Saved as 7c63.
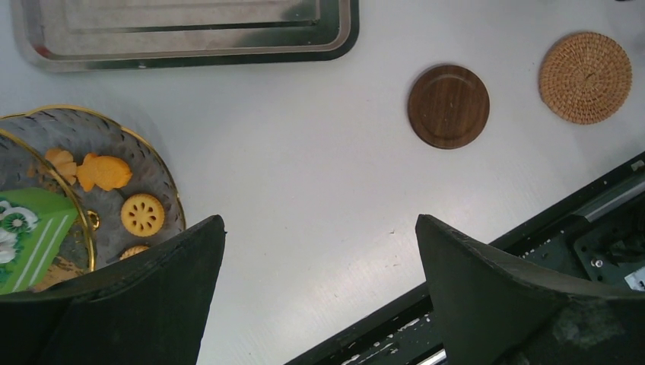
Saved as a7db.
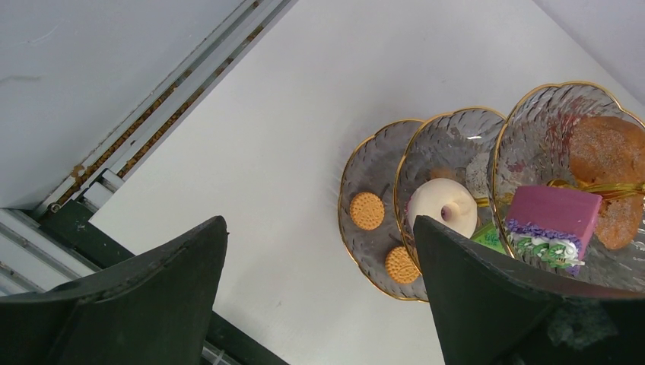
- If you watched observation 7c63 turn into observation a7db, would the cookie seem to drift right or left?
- Right.
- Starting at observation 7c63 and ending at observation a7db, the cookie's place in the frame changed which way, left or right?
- Right.
